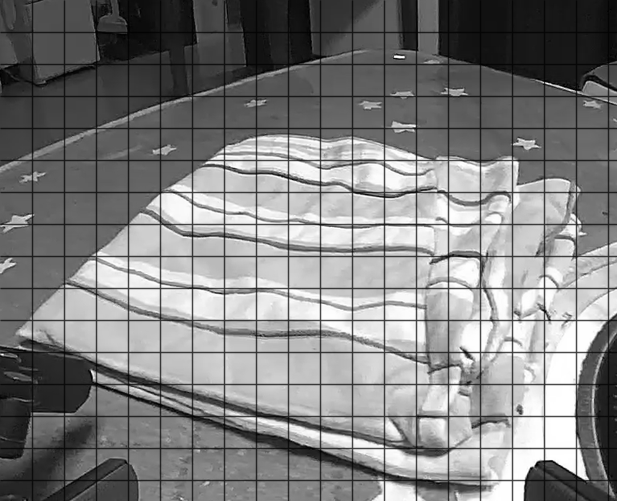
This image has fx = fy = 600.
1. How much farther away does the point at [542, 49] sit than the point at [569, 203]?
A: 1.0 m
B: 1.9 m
B
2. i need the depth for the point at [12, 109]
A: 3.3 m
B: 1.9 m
A
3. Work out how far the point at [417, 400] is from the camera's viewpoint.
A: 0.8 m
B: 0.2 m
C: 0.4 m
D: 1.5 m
B
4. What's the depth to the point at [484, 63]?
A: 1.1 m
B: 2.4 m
B
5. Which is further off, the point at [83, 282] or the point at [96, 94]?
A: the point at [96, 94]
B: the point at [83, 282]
A
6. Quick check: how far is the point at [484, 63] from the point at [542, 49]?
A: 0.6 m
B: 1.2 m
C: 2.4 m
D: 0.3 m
D
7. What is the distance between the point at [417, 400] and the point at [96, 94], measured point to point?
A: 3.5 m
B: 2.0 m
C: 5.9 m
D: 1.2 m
A
